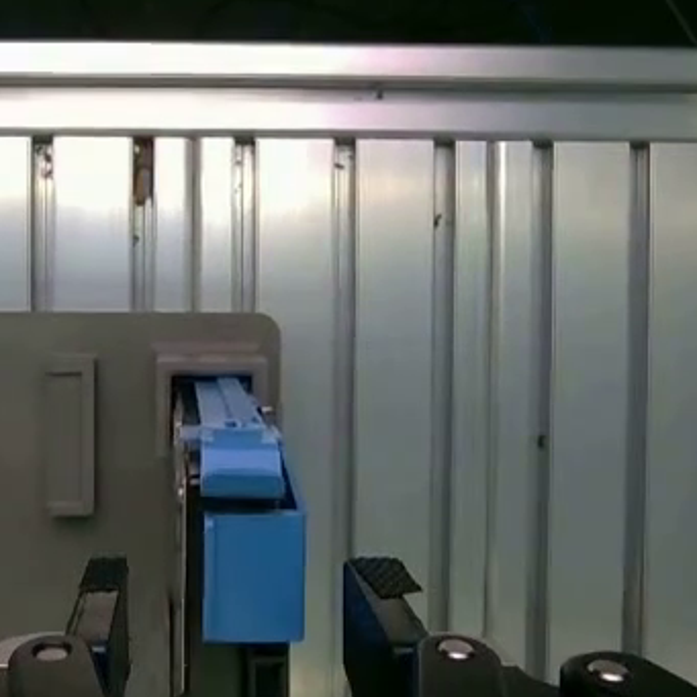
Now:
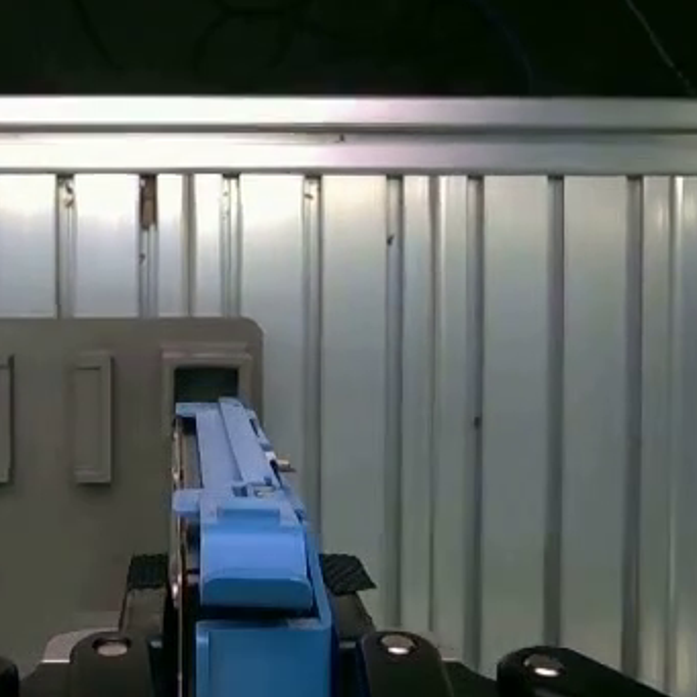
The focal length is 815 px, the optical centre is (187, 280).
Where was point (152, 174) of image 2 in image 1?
[148, 138]
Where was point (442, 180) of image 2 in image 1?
[502, 147]
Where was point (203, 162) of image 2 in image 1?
[211, 123]
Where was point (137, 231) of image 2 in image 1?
[130, 208]
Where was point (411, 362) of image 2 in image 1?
[463, 369]
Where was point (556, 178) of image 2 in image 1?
[640, 146]
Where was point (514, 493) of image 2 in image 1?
[587, 529]
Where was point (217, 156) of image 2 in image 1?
[228, 116]
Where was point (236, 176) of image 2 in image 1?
[251, 141]
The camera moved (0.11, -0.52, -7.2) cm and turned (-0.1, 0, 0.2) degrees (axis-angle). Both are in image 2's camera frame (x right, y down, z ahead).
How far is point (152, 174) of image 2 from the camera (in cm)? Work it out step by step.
Match in image 1: (148, 138)
Lens distortion: small
Corrected for the turn = (148, 138) rotated by (0.1, 0, -0.2) degrees = (147, 137)
Parallax in y = 137 - 174 = -37 px
Pixels from centre = 137 - 280 = -143 px
Depth = (focal length * move down - pixels from centre * move ahead) / parallax = (815 * (-0.52) - (-143) * (-7.2)) / (-37) = (-423.8 - 1029.6) / (-37) = -1453.4 / (-37) = 39.3 cm
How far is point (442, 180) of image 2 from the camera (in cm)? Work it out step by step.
Match in image 1: (502, 147)
Lens distortion: small
Corrected for the turn = (502, 147) rotated by (0.1, 0, -0.2) degrees = (502, 144)
Parallax in x = 502 - 442 = 60 px
Pixels from centre = 502 - 187 = 315 px
Depth = (focal length * move right - pixels from centre * move ahead) / parallax = (815 * 0.11 - 315 * (-7.2)) / 60 = (89.65 - (-2268)) / 60 = 2357.65 / 60 = 39.3 cm
